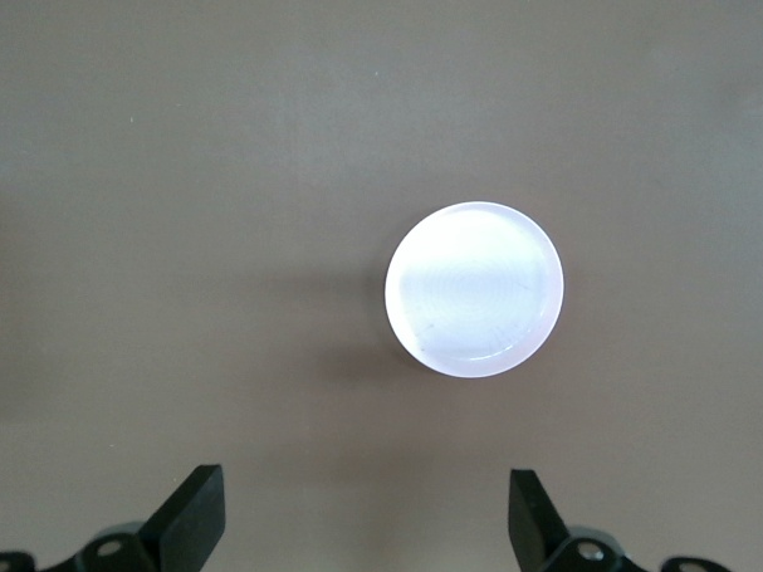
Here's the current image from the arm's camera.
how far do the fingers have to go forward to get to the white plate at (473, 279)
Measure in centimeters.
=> 35.2 cm
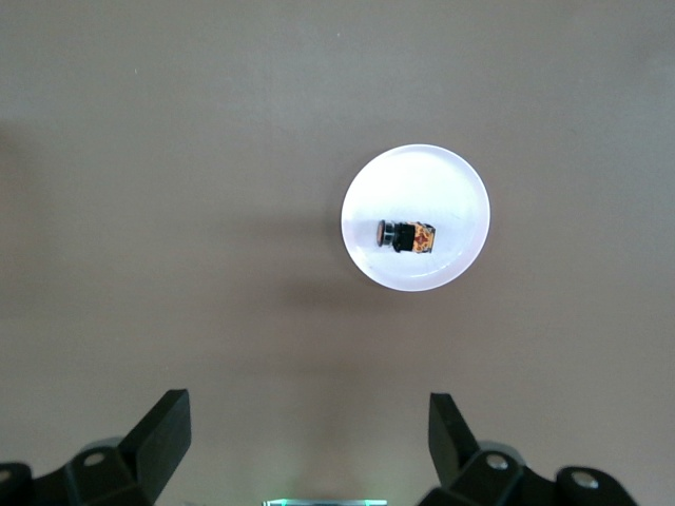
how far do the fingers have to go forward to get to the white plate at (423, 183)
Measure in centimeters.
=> 35.6 cm
